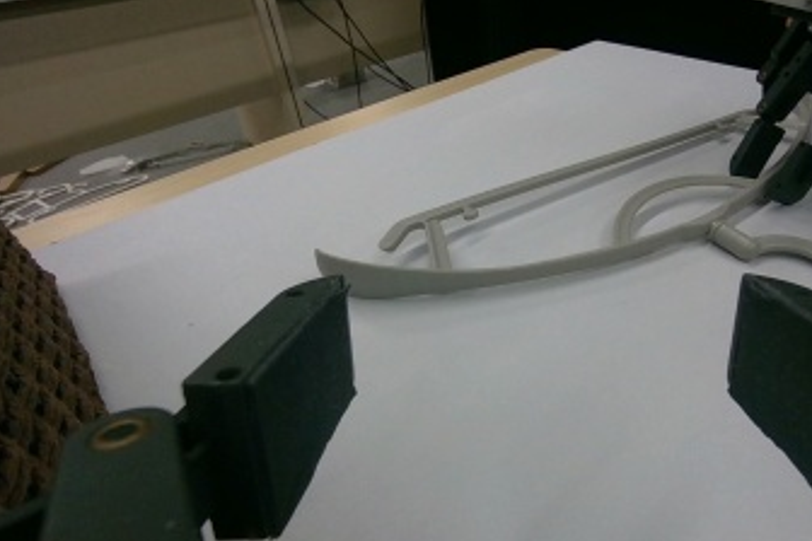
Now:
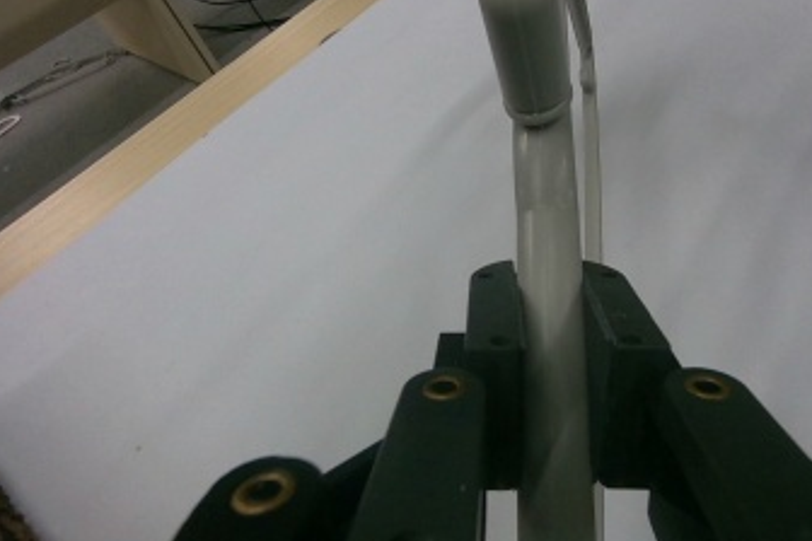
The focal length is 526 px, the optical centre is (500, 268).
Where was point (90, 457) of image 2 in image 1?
[150, 324]
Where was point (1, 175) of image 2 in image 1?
hidden
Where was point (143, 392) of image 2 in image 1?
[209, 289]
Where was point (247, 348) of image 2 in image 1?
[304, 274]
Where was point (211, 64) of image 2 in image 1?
hidden
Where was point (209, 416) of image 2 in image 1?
hidden
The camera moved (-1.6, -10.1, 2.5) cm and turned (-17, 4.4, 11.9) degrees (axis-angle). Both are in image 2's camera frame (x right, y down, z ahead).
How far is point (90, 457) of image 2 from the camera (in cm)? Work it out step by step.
In image 1: (150, 324)
Lens distortion: small
Corrected for the turn = (150, 324) rotated by (17, -4.4, -11.9) degrees = (96, 246)
Disparity in y = 246 - 457 = -211 px
Pixels from centre = 246 - 268 = -22 px
Depth = (focal length * move down - pixels from centre * move ahead) / disparity = (526 * (-10.1) - (-22) * 2.5) / (-211) = (-5312.6 - (-55)) / (-211) = -5257.6 / (-211) = 24.9 cm
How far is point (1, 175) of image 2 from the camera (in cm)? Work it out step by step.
In image 1: hidden, so can't triangulate
Estimated depth ≈ 152.3 cm
